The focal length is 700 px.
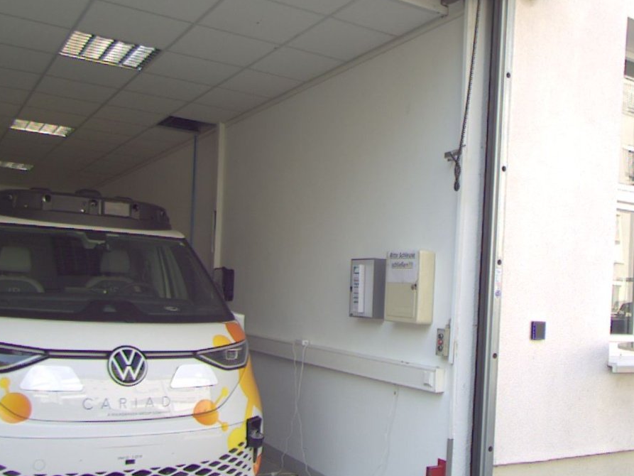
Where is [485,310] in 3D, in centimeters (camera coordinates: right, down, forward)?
(93, 39, 381)

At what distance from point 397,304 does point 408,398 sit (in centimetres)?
57

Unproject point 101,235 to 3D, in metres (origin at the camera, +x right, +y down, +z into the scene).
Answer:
(-1.50, -0.01, 4.94)

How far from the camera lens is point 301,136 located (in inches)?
224

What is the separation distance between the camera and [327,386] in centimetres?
509

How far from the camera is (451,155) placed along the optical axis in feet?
13.3

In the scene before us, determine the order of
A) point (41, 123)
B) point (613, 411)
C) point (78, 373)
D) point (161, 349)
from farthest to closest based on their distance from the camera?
point (41, 123) → point (613, 411) → point (161, 349) → point (78, 373)

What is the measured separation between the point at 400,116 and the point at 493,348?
61.2 inches

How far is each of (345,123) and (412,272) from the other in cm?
141

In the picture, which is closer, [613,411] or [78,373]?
[78,373]

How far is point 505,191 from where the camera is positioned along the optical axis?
3904 mm

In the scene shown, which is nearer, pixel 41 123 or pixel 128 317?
pixel 128 317

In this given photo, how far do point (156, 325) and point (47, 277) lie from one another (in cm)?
66

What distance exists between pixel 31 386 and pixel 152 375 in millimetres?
635

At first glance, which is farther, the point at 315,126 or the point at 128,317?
the point at 315,126

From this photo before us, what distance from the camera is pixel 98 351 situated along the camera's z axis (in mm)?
3862

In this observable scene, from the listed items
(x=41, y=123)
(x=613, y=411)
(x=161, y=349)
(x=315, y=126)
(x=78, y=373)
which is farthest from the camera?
(x=41, y=123)

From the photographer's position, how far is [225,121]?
23.5 feet

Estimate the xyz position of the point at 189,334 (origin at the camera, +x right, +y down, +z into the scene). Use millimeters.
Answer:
(-765, 564, 4207)

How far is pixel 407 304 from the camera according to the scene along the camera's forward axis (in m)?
4.08

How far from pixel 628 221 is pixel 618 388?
4.07 ft

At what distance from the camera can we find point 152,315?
4181 millimetres

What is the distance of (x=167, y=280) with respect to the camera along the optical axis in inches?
242
